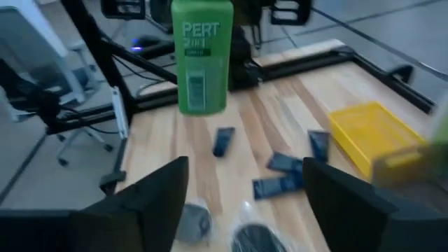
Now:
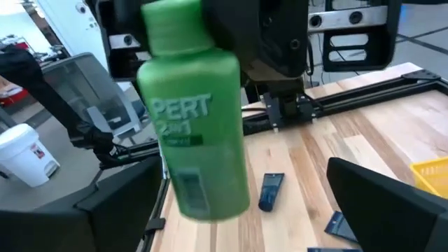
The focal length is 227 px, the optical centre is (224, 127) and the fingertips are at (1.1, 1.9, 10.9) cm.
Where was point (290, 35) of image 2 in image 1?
out of view
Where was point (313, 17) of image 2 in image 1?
out of view
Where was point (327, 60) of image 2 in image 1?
[273, 17]
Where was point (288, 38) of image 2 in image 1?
out of view
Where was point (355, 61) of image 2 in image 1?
[290, 20]
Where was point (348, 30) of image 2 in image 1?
out of view
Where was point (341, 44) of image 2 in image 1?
[281, 7]
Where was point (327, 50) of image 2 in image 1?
[272, 9]
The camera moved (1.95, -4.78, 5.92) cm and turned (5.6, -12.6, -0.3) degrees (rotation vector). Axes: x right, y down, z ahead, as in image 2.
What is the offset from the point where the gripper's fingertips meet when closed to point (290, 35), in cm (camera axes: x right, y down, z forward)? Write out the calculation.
Same point in image 1: out of view, so can't triangulate
Depth by eye ≈ 12.0 cm
Right of the camera = (x - centre x) * depth / focal length = (290 - 224) * 12.0 / 227 = 3.5 cm
Down from the camera = (y - centre y) * depth / focal length = (35 - 127) * 12.0 / 227 = -4.9 cm
Offset = (right, down, depth) - fingertips = (3.5, -4.9, 12.0) - (1.1, 1.9, 10.9) = (2.4, -6.8, 1.1) cm
If I closed now, would that point be between the fingertips? no
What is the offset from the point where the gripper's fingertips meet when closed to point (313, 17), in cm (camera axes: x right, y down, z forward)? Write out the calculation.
Same point in image 1: out of view, so can't triangulate
Depth by eye ≈ 12.9 cm
Right of the camera = (x - centre x) * depth / focal length = (313 - 224) * 12.9 / 227 = 5.1 cm
Down from the camera = (y - centre y) * depth / focal length = (17 - 127) * 12.9 / 227 = -6.3 cm
Offset = (right, down, depth) - fingertips = (5.1, -6.3, 12.9) - (1.1, 1.9, 10.9) = (4.0, -8.2, 2.0) cm
If I closed now, would that point be between the fingertips? no
